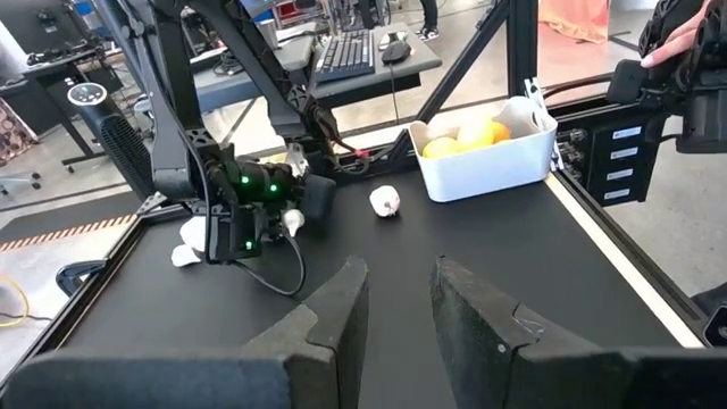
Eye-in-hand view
Quick sanity check: the point at 534,23 more than 0.75 meters out from the camera? Yes or no?
Answer:
no
farther from camera: the point at 46,189 or the point at 516,225?
Answer:
The farther one is the point at 46,189.
Tell me the distance between the camera and the point at 50,197.
Answer:
Roughly 3.28 meters from the viewpoint.
What's the depth of the point at 152,239 in this frame?
Answer:
That's 0.66 meters.
I want to know how far the point at 644,214 is from the camera.
Answer:
The camera is 1.51 meters from the point at 644,214.
